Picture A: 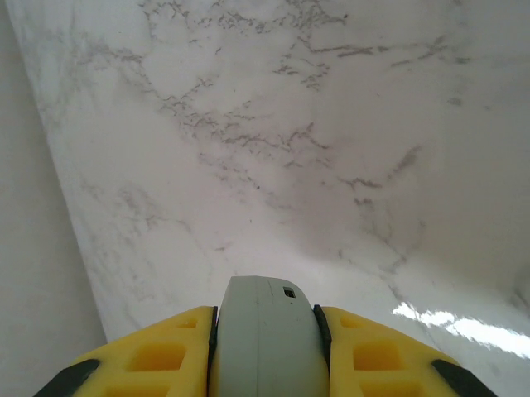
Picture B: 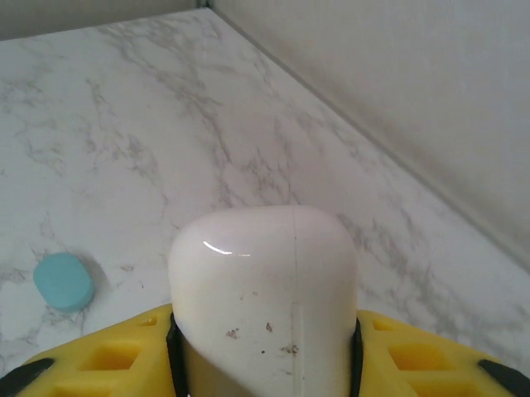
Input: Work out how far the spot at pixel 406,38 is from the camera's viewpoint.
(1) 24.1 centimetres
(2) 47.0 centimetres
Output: 2
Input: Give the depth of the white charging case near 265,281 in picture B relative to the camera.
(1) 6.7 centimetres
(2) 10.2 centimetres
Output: 1
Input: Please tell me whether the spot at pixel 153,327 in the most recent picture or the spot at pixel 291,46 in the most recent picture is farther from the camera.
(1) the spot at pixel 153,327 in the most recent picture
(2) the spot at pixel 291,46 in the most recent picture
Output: 2
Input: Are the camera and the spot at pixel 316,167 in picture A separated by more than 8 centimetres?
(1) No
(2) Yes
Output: 2
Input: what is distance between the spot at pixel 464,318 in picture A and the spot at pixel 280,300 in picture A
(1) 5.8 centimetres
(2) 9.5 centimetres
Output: 1
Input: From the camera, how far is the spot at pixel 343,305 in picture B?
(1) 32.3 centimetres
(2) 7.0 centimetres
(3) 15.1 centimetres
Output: 2
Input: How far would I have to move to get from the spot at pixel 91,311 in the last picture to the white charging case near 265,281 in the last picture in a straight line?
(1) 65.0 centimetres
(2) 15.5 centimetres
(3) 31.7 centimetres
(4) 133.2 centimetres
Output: 3
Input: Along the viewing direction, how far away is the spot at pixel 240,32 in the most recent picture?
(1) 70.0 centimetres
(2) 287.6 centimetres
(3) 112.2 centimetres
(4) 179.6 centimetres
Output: 1
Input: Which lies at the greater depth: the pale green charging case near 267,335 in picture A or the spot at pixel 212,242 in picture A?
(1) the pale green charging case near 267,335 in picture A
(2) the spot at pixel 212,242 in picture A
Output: 2
